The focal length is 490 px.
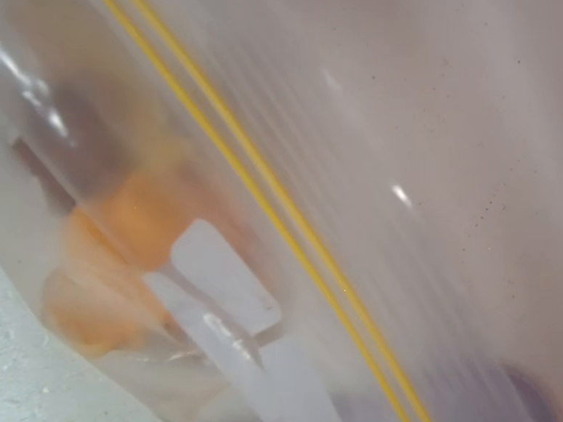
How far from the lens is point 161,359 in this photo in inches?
8.63

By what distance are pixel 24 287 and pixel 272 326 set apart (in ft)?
0.327

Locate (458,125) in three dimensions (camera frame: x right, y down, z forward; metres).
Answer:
(0.092, -0.042, 0.242)

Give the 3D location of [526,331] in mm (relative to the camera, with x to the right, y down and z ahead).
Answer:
(121, 56, 220)

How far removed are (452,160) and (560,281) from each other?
0.268 ft

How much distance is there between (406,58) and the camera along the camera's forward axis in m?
0.249

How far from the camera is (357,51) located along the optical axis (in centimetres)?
24.9

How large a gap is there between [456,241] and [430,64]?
0.088 metres

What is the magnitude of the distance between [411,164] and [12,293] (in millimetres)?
179

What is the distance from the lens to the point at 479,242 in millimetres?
230

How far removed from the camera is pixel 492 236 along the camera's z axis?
0.230 m

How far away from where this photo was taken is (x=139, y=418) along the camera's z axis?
21.4 cm

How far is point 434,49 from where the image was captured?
25.1cm

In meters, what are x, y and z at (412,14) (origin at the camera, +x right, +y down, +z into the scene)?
(0.070, -0.096, 0.255)

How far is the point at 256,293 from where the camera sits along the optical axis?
0.224m

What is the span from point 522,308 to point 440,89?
113mm

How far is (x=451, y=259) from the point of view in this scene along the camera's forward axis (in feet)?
0.749
